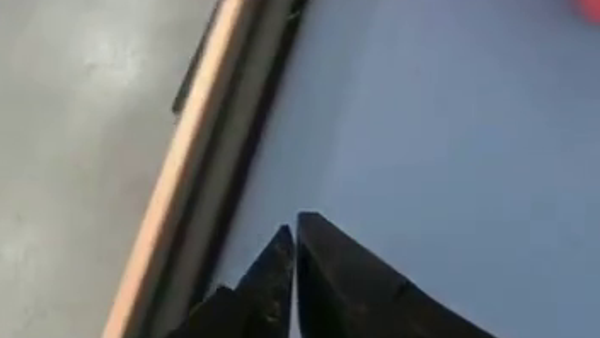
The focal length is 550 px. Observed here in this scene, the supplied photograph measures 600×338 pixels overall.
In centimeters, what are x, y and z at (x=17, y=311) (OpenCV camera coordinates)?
(-64.7, 32.8, 120.5)

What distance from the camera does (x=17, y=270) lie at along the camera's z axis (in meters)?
1.221

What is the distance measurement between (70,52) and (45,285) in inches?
21.88

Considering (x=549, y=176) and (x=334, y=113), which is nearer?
(x=549, y=176)

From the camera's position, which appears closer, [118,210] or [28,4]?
[118,210]

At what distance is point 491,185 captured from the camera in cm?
18.9

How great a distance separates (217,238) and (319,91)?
0.220 feet

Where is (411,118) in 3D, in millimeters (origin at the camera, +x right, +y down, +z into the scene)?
(38, -18, 199)

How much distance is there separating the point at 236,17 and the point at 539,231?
12.7cm

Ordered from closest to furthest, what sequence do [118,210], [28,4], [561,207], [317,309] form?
[317,309] → [561,207] → [118,210] → [28,4]

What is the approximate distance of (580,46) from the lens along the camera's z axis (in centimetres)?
18.9

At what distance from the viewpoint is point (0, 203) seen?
125.9 cm

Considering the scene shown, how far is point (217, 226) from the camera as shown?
0.202m

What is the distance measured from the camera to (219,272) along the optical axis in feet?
0.687

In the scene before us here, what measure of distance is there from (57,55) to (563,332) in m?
1.338

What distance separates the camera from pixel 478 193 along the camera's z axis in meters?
0.190

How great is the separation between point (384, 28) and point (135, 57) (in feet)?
3.672

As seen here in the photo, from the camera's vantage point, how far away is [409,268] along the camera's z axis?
0.192 m

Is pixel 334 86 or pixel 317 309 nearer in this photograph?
pixel 317 309

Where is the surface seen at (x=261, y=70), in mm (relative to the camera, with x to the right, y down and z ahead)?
(-15, -36, 204)

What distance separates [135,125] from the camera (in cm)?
120.0

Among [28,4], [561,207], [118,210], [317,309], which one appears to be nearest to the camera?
[317,309]

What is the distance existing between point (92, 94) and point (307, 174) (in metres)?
1.159
